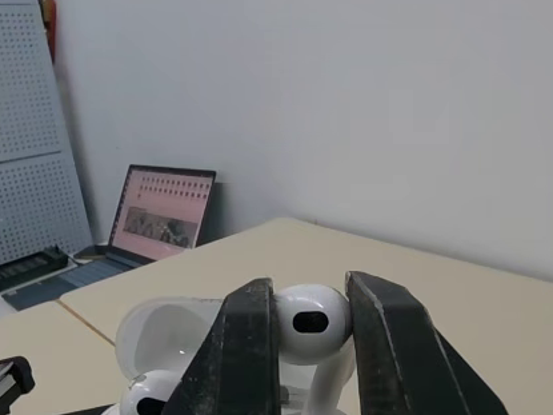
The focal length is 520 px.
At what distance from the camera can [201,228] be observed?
1087 mm

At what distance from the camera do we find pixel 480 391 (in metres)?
0.065

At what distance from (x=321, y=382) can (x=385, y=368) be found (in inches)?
1.32

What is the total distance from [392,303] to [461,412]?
2.1 centimetres

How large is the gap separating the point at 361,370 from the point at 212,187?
39.37 inches

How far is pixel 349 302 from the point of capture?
94 mm

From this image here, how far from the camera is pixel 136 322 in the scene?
0.116 meters

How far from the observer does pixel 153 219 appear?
1164mm

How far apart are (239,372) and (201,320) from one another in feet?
0.160

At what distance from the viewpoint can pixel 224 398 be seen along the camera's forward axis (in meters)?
0.063

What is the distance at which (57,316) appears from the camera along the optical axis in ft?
2.067

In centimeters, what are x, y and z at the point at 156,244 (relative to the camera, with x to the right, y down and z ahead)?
(-26.5, 8.4, 114.4)

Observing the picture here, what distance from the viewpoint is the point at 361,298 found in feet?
0.286

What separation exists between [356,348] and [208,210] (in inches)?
39.61

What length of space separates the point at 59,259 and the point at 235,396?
3.742 feet

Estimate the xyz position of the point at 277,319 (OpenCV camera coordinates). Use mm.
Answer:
(0, 20, 90)

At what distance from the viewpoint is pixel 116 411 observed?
0.116m

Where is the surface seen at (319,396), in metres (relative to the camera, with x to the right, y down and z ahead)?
(0.008, 0.038, 0.102)
